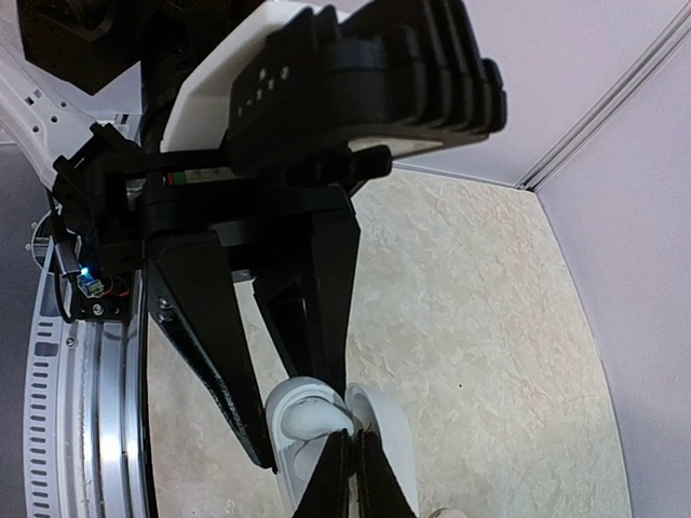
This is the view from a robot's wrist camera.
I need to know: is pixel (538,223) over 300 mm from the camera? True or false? true
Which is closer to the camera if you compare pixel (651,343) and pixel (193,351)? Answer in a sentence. Comparing pixel (651,343) and pixel (193,351), the smaller distance from the camera belongs to pixel (193,351).
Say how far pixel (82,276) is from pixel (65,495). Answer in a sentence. The straight-line distance between pixel (82,276) and pixel (65,495) is 226 mm.
